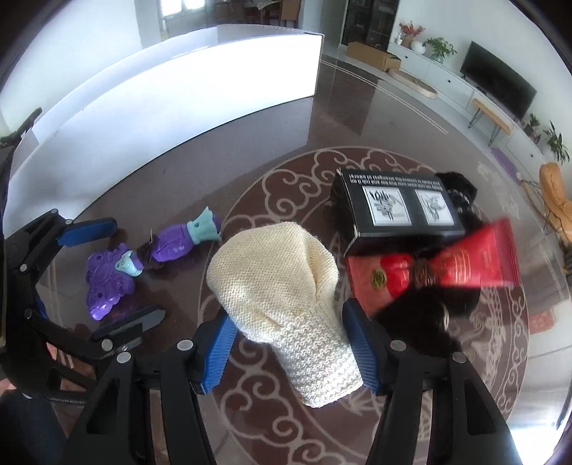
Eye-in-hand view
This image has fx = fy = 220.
(1) Which is farther from the spot the photo was taken from, pixel (x=141, y=116) or pixel (x=252, y=319)?
Solution: Of the two, pixel (x=141, y=116) and pixel (x=252, y=319), the farther is pixel (x=141, y=116).
(2) How far does pixel (x=319, y=79) sit from pixel (x=352, y=420), in inches? Roughly is fine.
Solution: Pixel (x=352, y=420) and pixel (x=319, y=79) sit about 19 inches from each other.
(3) delta depth pixel (x=280, y=109) vs pixel (x=216, y=345), in inches? Roughly is fine.
Solution: The range offset of pixel (x=280, y=109) beyond pixel (x=216, y=345) is 7 inches.
(4) Where along the depth axis is pixel (x=319, y=79), counting from the camera, in inches? Roughly is fine.
Solution: Pixel (x=319, y=79) sits 13 inches from the camera.
(5) Depth check: which is nearer the camera, pixel (x=434, y=220) or pixel (x=352, y=420)?
Solution: Checking pixel (x=434, y=220) against pixel (x=352, y=420), the one with less depth is pixel (x=352, y=420).
